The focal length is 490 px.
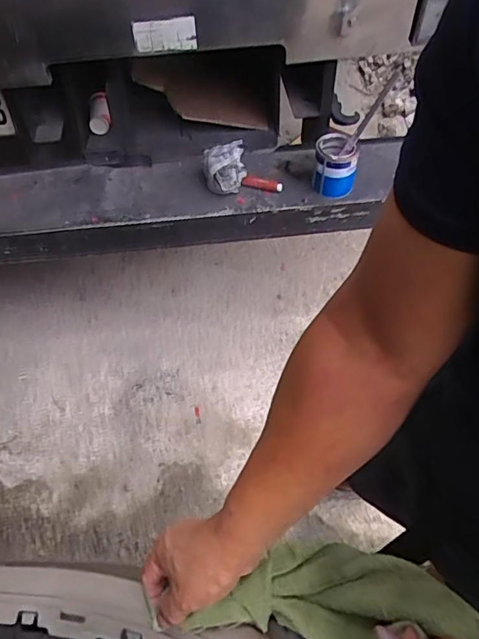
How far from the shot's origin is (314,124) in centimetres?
126.7

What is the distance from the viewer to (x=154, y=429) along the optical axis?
1329 millimetres

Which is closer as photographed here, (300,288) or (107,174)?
(107,174)

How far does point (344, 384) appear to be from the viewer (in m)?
0.391

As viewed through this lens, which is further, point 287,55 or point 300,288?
point 300,288

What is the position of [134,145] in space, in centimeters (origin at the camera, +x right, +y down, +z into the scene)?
(-26.9, -44.6, 125.3)

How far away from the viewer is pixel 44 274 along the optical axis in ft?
5.278

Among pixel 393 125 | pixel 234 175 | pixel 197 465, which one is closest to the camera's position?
pixel 234 175

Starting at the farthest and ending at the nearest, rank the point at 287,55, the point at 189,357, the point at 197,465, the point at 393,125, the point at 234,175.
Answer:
the point at 393,125 → the point at 189,357 → the point at 197,465 → the point at 234,175 → the point at 287,55

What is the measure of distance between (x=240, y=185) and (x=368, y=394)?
886 mm

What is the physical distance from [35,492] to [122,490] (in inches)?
8.66

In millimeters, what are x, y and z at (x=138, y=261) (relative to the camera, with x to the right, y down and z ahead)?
(-335, -192, 1622)

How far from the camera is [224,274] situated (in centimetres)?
161.8

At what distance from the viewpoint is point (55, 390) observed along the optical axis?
1407 millimetres

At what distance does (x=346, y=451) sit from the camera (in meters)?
0.417

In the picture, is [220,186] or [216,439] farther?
[216,439]

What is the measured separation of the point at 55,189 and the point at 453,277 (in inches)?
44.25

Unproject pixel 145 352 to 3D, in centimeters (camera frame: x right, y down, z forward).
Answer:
(-27.6, 9.5, 145.5)

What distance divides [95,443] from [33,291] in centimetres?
57.8

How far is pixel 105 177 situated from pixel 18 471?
2.584 feet

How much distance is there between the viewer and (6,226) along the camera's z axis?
1.154 meters

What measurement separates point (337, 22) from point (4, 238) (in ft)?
2.883

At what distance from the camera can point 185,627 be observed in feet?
1.641
